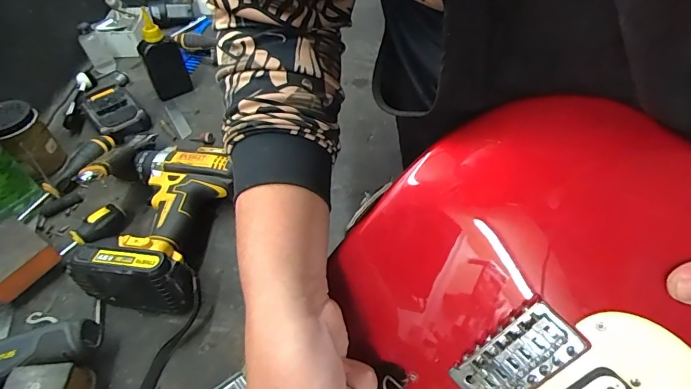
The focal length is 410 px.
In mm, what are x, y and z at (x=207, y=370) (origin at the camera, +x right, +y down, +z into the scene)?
(-134, 171, 402)

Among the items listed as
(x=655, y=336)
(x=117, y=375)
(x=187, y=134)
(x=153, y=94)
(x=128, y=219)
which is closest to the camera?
(x=655, y=336)

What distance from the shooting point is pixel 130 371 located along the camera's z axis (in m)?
0.408

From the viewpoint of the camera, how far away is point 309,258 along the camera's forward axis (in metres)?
0.277

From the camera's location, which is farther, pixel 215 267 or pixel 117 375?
pixel 215 267

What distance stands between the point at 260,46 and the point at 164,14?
0.667m

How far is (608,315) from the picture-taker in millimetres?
247

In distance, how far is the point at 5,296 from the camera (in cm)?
44.2

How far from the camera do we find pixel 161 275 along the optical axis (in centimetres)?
39.4

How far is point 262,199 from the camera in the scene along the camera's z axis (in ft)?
0.914

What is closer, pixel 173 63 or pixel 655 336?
pixel 655 336

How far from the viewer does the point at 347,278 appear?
30.9 cm

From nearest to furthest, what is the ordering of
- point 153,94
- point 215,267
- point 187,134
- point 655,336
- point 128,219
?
1. point 655,336
2. point 215,267
3. point 128,219
4. point 187,134
5. point 153,94

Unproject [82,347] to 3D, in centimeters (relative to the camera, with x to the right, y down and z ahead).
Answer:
(-24.1, 14.0, 37.9)

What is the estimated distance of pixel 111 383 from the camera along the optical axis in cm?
40.1

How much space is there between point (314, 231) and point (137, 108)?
49.2cm

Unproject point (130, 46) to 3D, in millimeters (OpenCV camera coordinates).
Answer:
(-412, -283, 791)

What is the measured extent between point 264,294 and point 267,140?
0.109 metres

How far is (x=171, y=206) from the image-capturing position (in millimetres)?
479

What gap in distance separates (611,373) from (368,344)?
154 mm

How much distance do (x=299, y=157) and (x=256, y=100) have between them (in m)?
0.053

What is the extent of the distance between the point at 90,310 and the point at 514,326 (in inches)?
16.81

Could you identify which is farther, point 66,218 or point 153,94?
point 153,94
